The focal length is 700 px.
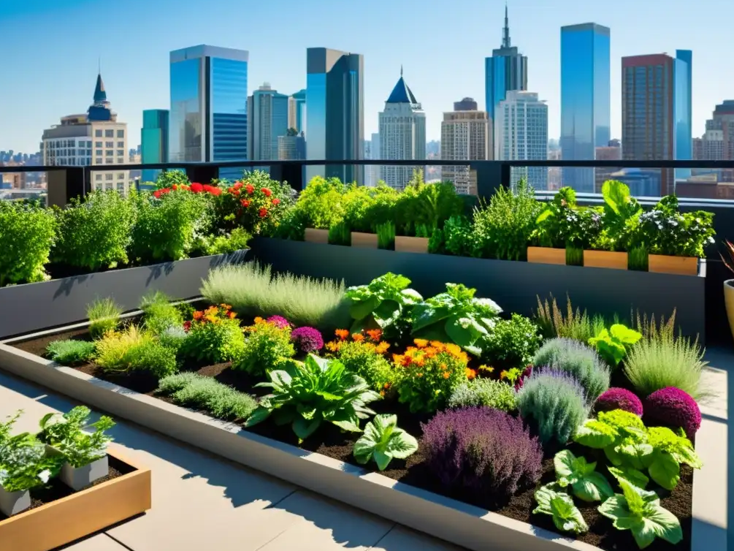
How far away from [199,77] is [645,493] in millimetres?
48774

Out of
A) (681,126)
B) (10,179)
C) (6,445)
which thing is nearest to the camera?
(6,445)

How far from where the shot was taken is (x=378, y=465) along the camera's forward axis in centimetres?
285

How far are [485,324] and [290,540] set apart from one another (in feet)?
6.82

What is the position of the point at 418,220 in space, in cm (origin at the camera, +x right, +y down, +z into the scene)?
(46, -49, 621)

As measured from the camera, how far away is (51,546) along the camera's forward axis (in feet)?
8.12

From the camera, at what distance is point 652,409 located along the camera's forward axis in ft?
10.8

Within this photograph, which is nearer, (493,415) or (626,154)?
(493,415)

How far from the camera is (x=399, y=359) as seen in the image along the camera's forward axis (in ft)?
12.4

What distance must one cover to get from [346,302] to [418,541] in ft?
8.20

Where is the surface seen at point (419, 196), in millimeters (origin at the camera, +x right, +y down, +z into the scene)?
(477, -712, 6314)

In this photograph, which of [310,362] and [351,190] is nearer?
[310,362]

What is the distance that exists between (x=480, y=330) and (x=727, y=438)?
4.54 feet

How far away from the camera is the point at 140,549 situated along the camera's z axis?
2.50 m

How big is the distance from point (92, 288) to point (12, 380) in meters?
1.25

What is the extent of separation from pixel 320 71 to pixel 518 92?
37.2 ft

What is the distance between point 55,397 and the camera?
416cm

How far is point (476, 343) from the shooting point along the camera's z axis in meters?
4.16

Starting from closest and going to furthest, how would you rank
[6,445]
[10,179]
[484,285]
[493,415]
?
[6,445]
[493,415]
[484,285]
[10,179]

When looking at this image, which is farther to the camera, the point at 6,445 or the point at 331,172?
the point at 331,172

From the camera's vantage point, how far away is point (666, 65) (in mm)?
25966

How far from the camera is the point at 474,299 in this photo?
4.50m

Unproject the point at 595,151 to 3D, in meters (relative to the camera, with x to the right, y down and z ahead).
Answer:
(7.59, -4.11, 23.12)
